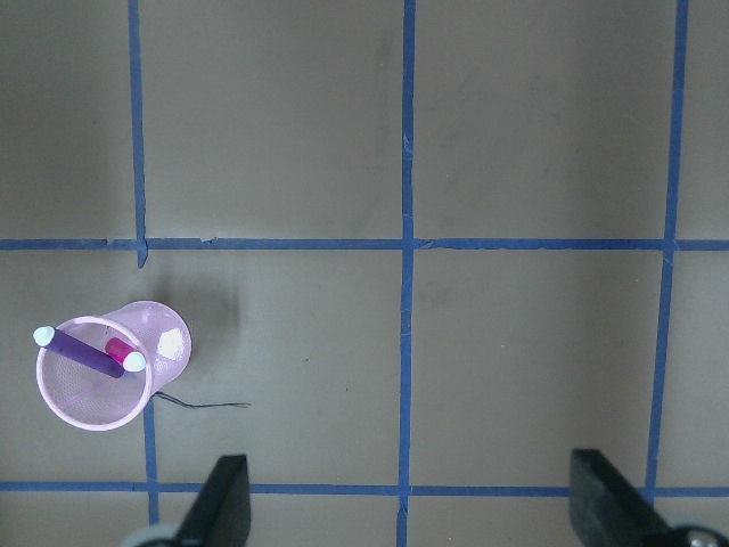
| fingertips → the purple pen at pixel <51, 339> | 31.2 cm |
